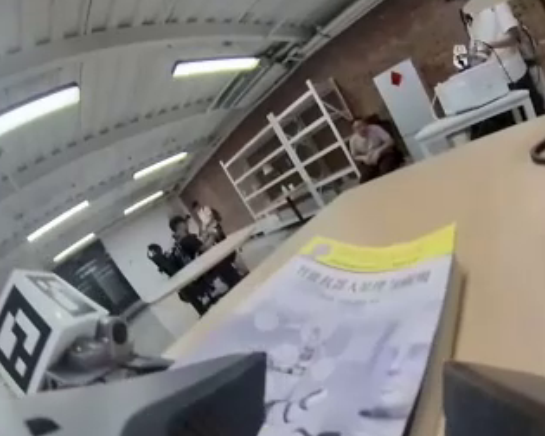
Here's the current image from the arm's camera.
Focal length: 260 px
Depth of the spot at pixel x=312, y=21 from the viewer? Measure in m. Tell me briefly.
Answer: Estimated at 3.48 meters.
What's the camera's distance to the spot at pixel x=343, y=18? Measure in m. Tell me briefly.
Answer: Maybe 2.94 meters.
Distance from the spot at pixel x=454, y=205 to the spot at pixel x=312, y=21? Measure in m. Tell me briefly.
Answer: My estimate is 4.31 meters.
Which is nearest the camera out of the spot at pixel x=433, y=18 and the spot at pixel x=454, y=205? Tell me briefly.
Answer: Should be the spot at pixel x=454, y=205.
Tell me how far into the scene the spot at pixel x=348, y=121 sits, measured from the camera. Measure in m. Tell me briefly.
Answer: The depth is 3.95 meters.
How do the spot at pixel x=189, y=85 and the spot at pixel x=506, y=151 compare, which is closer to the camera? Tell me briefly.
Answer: It looks like the spot at pixel x=506, y=151 is nearer.
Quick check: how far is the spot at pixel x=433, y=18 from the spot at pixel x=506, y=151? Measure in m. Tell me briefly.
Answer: Around 3.45 meters, point to point.
